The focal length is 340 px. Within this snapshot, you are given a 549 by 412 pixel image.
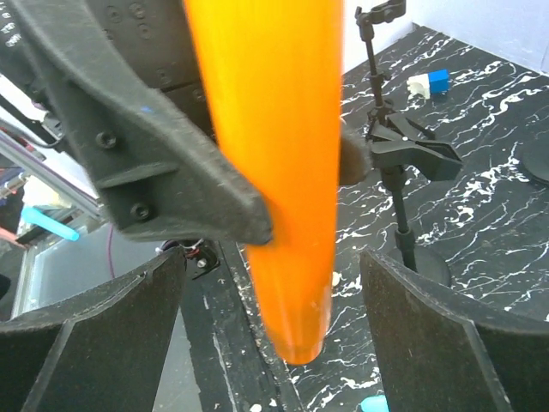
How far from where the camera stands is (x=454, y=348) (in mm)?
69

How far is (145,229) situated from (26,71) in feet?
0.416

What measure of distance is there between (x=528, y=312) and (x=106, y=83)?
1.805ft

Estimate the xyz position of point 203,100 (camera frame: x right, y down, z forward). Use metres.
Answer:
(-0.032, -0.049, 0.151)

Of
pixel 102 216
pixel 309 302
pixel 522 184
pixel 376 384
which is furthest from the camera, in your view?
pixel 102 216

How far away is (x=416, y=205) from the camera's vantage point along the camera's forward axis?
60.1cm

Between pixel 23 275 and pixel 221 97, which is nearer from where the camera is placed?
pixel 221 97

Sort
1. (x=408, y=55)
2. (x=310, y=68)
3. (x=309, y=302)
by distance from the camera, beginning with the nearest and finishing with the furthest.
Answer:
(x=310, y=68) → (x=309, y=302) → (x=408, y=55)

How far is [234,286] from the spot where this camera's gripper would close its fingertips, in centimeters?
52.8

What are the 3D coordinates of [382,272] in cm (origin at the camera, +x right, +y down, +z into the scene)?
(3.6, 2.1, 11.3)

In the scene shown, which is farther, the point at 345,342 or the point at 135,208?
the point at 345,342

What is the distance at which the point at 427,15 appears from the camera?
2.861 feet

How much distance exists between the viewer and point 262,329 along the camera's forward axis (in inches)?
23.18

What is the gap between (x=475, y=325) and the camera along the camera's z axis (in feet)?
0.211

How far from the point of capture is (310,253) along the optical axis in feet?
0.336

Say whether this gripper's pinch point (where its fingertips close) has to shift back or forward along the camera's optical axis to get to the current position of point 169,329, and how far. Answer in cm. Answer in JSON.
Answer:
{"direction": "back", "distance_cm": 2.7}

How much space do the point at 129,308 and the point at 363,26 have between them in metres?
0.565

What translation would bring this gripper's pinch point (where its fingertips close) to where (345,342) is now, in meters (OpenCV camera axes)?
(0.109, 0.183, 0.364)

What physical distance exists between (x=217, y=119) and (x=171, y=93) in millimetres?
75

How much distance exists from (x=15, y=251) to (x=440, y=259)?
9.245 ft

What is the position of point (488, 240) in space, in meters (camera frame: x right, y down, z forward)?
(0.332, 0.049, 0.518)

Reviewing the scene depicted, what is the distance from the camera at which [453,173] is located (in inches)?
11.48

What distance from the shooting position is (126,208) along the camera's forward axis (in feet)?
0.423

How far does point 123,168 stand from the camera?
0.126 m

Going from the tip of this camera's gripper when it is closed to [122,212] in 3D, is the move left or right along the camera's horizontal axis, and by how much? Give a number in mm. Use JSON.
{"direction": "left", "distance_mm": 57}

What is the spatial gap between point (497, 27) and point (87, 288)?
109.5cm
